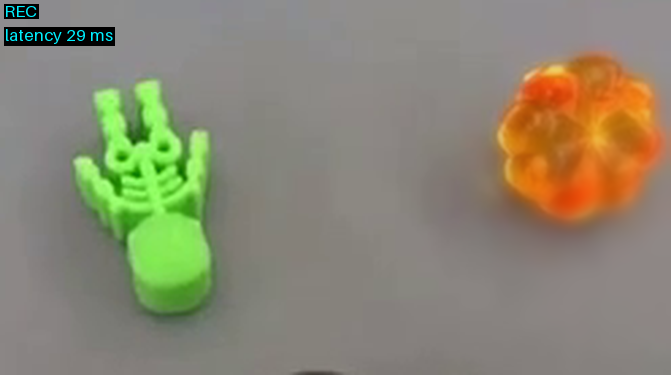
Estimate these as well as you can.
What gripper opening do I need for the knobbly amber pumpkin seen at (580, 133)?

Roughly 2.2 centimetres.

